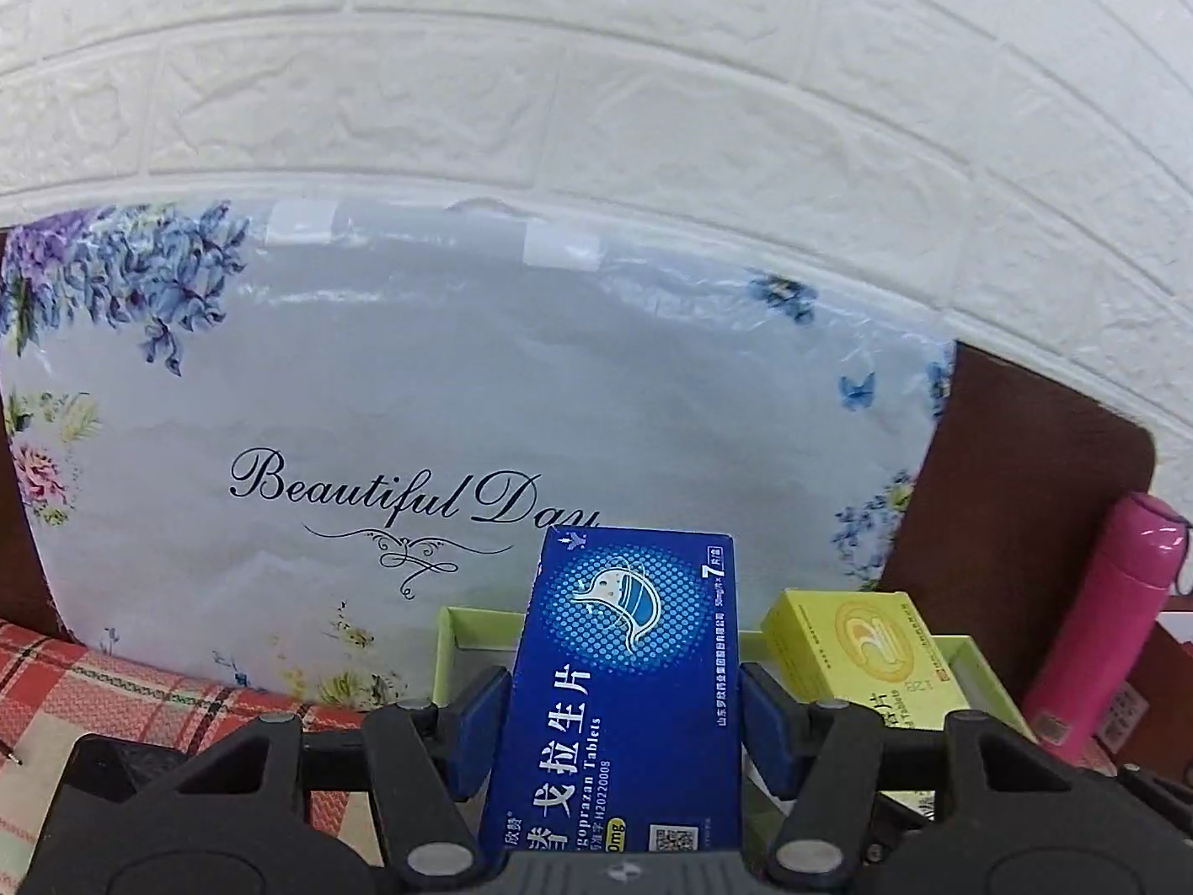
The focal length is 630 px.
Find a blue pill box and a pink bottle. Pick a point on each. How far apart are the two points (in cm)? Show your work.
Blue pill box: pixel (620, 735), depth ≈ 13.1 cm
Pink bottle: pixel (1144, 541), depth ≈ 27.5 cm
Gap across the image ≈ 31.2 cm
Depth gap = 27.5 − 13.1 = 14.4 cm
Straight-line distance = √(gap across the image² + depth gap²) = √(31.2² + 14.4²) = 34.4 cm
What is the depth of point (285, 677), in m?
0.305
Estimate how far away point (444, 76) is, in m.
0.199
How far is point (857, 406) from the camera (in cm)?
26.3
